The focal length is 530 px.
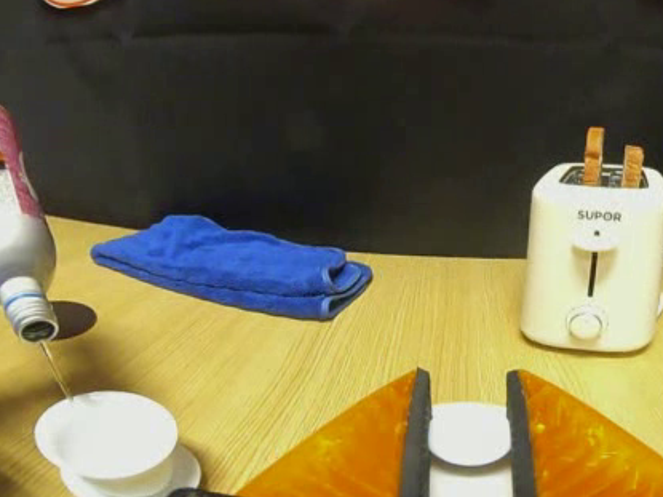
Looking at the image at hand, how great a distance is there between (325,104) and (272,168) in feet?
0.42

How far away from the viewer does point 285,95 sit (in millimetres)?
624

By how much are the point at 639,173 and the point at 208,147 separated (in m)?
0.55

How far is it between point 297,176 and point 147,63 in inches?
11.55

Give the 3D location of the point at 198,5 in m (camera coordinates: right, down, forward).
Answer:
(-0.197, -0.350, 0.599)

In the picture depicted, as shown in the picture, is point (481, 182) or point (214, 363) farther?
point (481, 182)

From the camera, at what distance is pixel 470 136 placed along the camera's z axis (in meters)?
0.57

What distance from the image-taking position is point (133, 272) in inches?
25.07

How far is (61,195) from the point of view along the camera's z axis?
2.764 ft

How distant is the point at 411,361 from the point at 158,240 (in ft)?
1.42

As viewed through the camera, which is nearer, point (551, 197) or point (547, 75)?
point (551, 197)

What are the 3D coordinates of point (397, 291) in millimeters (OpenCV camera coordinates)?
(75, 58, 594)

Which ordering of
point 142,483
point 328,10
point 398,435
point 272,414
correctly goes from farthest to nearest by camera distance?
1. point 328,10
2. point 272,414
3. point 142,483
4. point 398,435

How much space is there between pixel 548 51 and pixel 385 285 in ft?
1.21

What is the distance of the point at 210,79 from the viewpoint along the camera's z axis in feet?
2.12

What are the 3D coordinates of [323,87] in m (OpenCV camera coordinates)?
(-0.015, -0.223, 0.602)

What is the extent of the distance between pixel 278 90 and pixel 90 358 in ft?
1.40

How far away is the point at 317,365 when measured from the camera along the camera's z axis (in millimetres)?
437

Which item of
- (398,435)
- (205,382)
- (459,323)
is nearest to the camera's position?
(398,435)

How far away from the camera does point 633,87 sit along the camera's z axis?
1.555ft

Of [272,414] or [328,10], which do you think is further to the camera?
[328,10]

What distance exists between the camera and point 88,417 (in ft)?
0.81

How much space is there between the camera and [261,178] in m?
0.69
